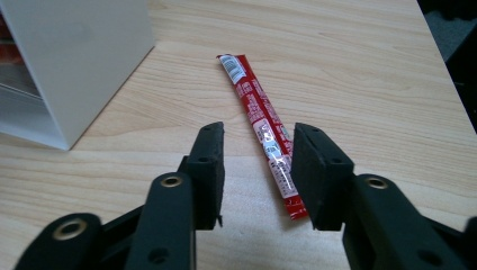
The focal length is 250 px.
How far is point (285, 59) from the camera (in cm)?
22.7
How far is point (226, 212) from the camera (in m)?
0.139
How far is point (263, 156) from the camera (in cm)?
16.3
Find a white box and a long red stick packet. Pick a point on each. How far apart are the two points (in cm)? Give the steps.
White box: pixel (72, 51), depth: about 14.2 cm
Long red stick packet: pixel (253, 96), depth: about 17.9 cm
Offset across the image: about 11.0 cm
Depth offset = 17.9 - 14.2 = 3.7 cm
Total distance = sqrt(offset across the image^2 + depth offset^2) = sqrt(11.0^2 + 3.7^2) = 11.6 cm
